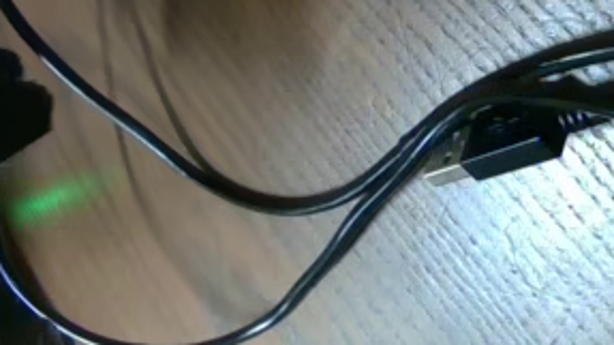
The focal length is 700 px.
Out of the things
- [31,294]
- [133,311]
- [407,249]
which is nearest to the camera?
[407,249]

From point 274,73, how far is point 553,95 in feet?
0.297

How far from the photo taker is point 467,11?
0.146 m

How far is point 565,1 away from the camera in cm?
12.9

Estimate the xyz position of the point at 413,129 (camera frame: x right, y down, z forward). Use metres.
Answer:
(0.026, -0.010, 0.165)

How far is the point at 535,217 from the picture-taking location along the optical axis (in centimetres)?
15.0

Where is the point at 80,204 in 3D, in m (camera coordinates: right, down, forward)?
(-0.102, 0.014, 0.333)

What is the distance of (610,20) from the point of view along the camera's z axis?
0.404ft

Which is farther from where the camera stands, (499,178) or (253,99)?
(253,99)

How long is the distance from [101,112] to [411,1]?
0.168 m

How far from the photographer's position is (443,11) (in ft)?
0.495

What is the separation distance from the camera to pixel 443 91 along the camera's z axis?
0.158 metres

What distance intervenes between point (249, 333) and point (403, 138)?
4.45 inches

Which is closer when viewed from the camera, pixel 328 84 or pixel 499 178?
pixel 499 178

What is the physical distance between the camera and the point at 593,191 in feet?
0.451

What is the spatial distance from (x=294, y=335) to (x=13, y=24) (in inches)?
7.27

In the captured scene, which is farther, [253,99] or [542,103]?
[253,99]

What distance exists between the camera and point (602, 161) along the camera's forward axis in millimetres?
134

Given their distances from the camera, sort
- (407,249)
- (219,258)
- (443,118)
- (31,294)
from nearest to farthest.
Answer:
1. (443,118)
2. (407,249)
3. (219,258)
4. (31,294)

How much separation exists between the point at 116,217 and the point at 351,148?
15.4 cm

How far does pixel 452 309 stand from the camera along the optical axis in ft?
0.586

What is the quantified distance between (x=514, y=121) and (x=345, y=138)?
59 millimetres

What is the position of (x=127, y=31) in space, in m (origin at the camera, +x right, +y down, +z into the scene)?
(-0.063, -0.051, 0.256)
